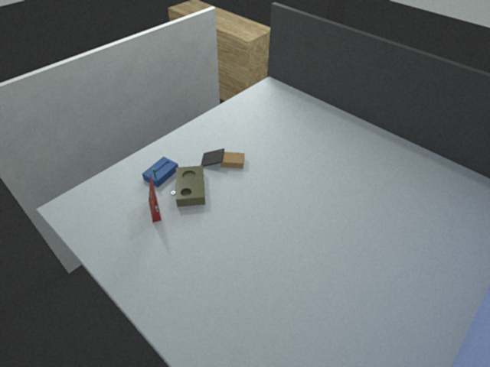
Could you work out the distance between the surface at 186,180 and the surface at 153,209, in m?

0.15 meters.

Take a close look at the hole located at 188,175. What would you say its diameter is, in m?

0.04 meters.

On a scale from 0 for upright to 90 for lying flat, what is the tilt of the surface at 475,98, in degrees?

0°.

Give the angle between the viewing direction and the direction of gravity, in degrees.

44°.

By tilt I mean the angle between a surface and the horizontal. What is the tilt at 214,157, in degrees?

21°.

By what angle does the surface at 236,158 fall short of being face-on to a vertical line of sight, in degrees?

1°.

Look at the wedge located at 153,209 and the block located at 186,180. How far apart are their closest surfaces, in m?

0.05 meters.

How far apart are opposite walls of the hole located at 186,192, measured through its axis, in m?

0.03 meters.

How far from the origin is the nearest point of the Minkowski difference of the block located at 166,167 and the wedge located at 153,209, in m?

0.04 meters.

